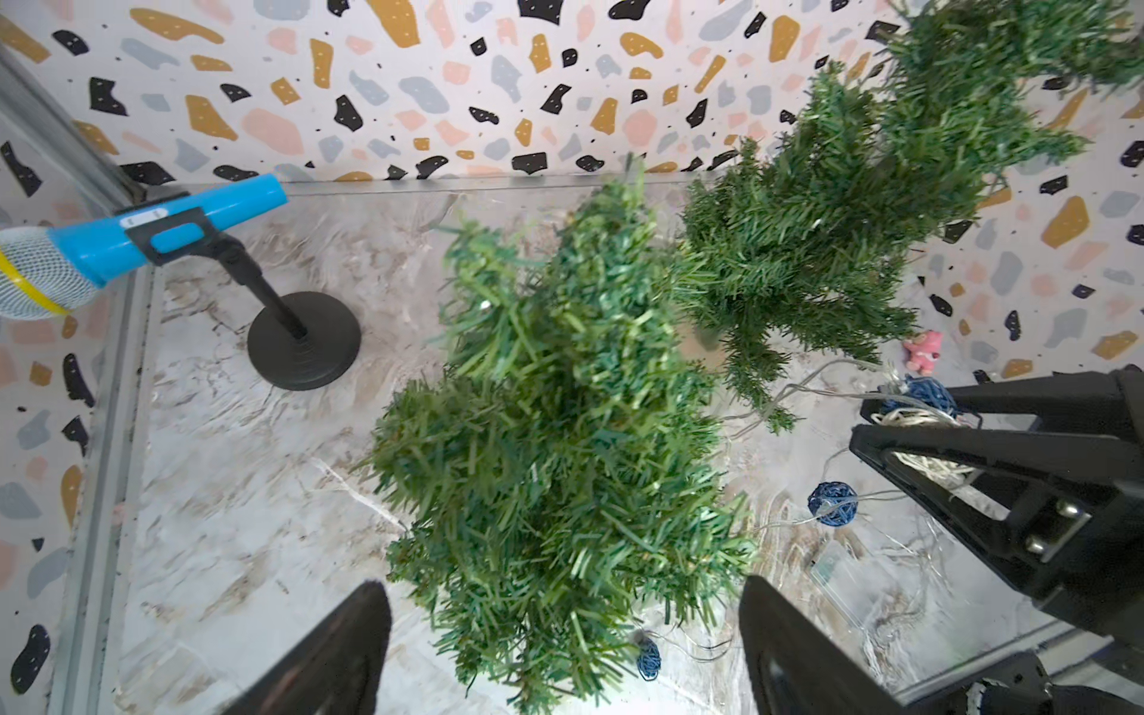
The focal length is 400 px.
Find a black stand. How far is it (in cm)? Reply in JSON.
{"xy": [304, 336], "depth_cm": 45.1}
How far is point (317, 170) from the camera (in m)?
0.536
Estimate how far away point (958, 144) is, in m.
0.231
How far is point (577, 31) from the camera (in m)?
0.473
